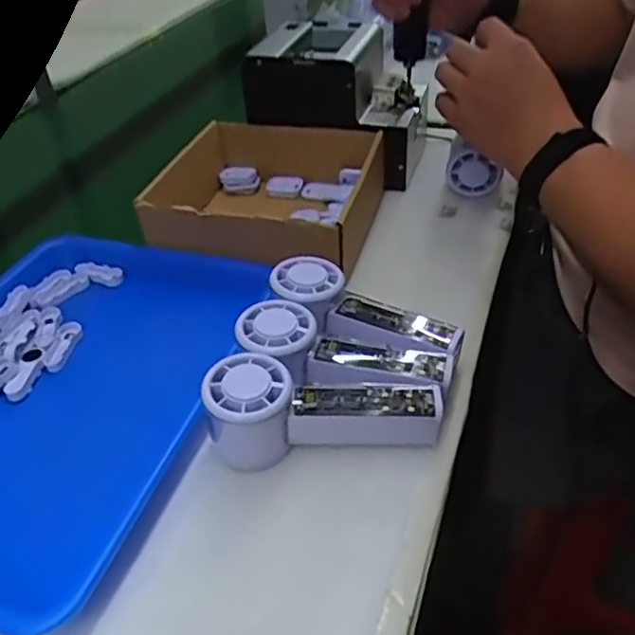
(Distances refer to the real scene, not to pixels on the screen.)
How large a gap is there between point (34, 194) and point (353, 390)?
94.4 centimetres

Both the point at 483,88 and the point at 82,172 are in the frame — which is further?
the point at 82,172

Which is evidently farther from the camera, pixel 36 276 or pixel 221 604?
pixel 36 276

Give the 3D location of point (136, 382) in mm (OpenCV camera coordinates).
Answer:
(-142, 51, 486)

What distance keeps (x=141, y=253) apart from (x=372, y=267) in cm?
23.4

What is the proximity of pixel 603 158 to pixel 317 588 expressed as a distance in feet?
1.23

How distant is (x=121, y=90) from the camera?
1.08 metres

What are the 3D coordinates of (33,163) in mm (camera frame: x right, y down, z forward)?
(-511, -277, 1121)

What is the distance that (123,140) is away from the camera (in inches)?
42.52

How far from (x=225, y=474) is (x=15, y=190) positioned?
0.94m

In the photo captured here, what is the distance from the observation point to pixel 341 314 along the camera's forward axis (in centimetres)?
48.0

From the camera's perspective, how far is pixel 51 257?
0.60m

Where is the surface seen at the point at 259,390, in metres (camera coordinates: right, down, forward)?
(-0.037, 0.047, 0.396)

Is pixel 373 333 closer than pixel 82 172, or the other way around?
pixel 373 333

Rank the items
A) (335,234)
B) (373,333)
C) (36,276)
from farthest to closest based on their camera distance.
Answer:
(36,276)
(335,234)
(373,333)

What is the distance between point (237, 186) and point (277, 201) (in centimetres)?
4.8

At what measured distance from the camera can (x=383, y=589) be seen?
1.148ft

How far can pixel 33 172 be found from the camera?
1.13 m

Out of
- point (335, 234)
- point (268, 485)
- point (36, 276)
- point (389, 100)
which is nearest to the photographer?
point (268, 485)

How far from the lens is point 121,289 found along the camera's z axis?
1.914ft

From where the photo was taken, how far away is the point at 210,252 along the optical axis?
0.59m

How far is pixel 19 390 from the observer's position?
48.0cm

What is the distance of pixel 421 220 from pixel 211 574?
40.6cm
